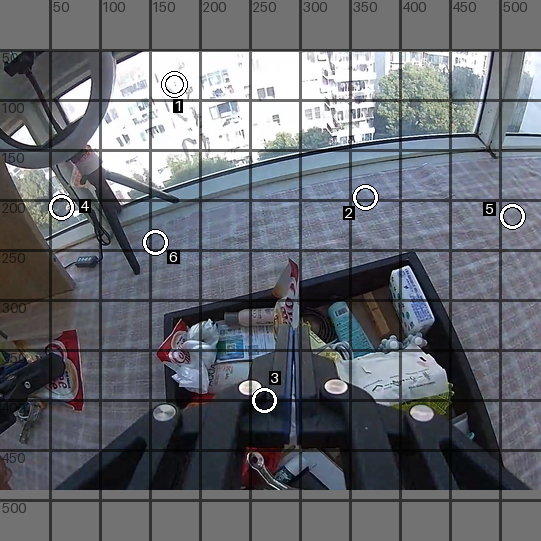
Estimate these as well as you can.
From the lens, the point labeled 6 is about 0.475 m away.
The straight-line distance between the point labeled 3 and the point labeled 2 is 0.429 m.
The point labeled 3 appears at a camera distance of 0.078 m.
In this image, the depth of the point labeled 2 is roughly 0.440 m.
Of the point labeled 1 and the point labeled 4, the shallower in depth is the point labeled 1.
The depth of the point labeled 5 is 0.354 m.
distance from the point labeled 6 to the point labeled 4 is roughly 0.283 m
